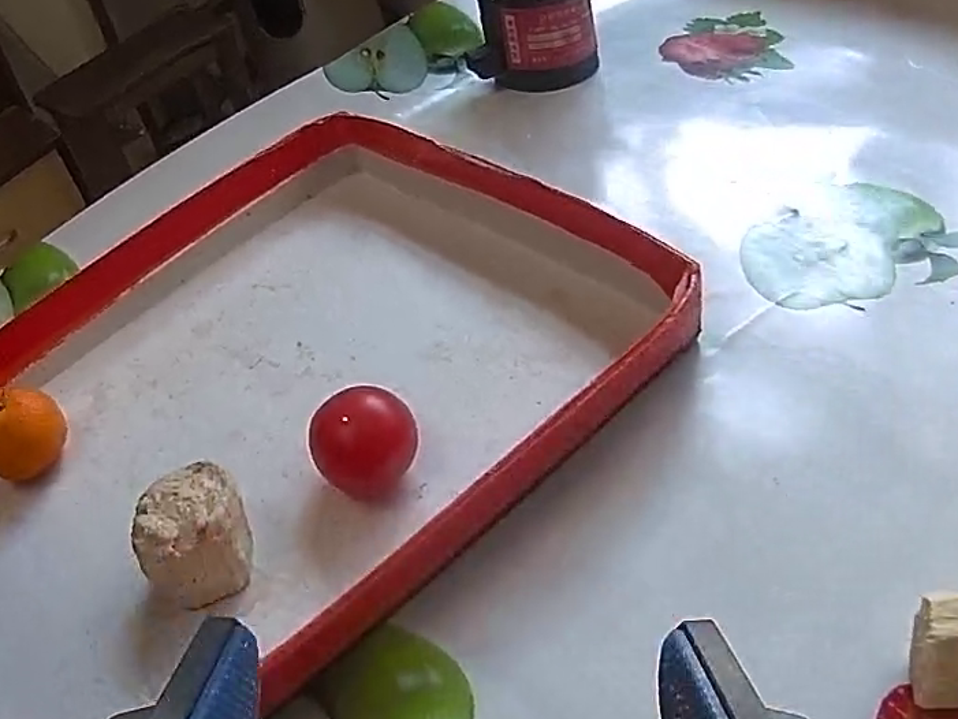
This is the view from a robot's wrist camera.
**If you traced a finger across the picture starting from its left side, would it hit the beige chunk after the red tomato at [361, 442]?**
No

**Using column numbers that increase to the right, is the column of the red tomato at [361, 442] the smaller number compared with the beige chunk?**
No

